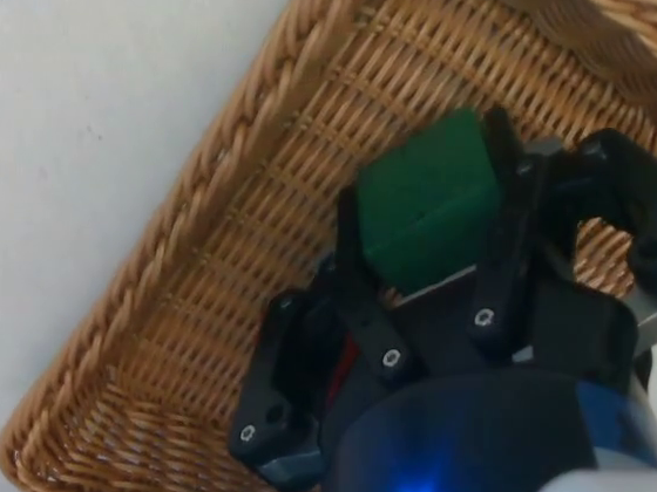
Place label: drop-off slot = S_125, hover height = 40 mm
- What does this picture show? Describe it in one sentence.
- A black robotic gripper holds a green block over a brown wicker basket that sits on a pale surface.
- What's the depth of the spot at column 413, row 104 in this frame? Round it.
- Approximately 27 centimetres.
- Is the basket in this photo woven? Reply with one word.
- Yes
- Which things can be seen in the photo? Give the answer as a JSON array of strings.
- ["robotic gripper", "green block", "wicker basket", "pale surface"]
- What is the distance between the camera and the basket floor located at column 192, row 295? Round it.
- I'd say 31 centimetres.
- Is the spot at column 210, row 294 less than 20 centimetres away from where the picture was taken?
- no
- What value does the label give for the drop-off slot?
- The drop-off slot is S_125.
